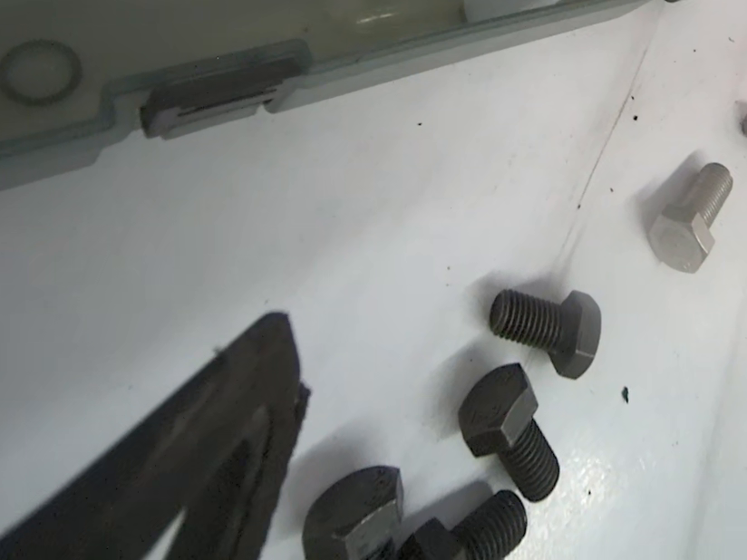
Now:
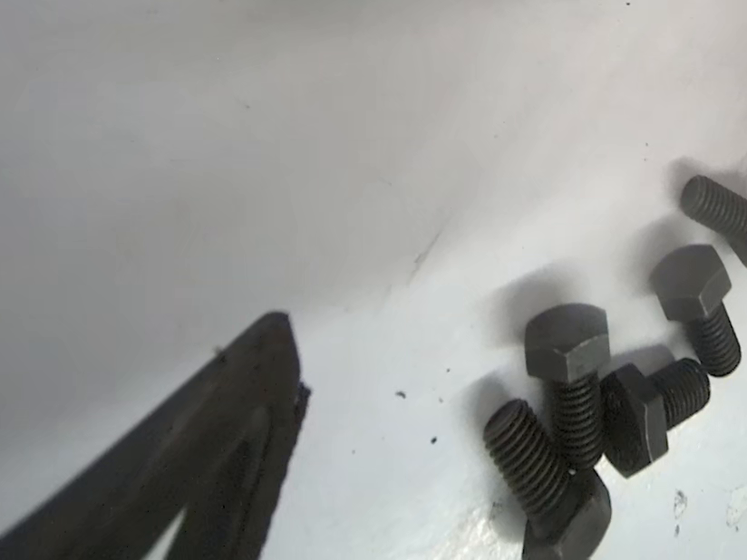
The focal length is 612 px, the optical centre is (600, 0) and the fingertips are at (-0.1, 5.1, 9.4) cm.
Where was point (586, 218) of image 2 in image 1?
[382, 365]
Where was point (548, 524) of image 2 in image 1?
out of view
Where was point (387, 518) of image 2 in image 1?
out of view
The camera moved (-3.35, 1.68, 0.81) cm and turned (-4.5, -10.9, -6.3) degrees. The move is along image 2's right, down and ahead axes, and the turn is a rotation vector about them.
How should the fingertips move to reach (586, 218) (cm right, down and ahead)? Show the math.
Match in image 1: (382, 365)
Lens distortion: small
With the camera's turn undone = (382, 365) rotated by (4.5, 10.9, 6.3) degrees = (480, 269)
Disparity in x = 480 − 586 = -106 px
Pixels from centre = 480 − 600 = -120 px
Depth = (focal length × move right − pixels from centre × move ahead) ÷ disparity = (612 × (-3.35) − (-120) × 0.81) ÷ (-106) = (-2050.2 − (-97.2)) ÷ (-106) = -1953 ÷ (-106) = 18.4 cm
Right of the camera ≈ -0.4 cm
Down from the camera ≈ 6.2 cm
From the fingertips = (right, down, depth) − fingertips = (-0.4, 6.2, 18.4) − (-0.1, 5.1, 9.4) = (-0.3, 1.1, 9.0) cm
Is that point where the fingertips would close? no
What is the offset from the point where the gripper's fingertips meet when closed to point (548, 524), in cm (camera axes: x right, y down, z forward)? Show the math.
Match in image 1: out of view, so can't triangulate
Depth ≈ 14.7 cm
Right of the camera ≈ -1.2 cm
Down from the camera ≈ 11.8 cm
From the fingertips = (right, down, depth) − fingertips = (-1.2, 11.8, 14.7) − (-0.1, 5.1, 9.4) = (-1.1, 6.7, 5.3) cm
Is that point where the fingertips would close? no
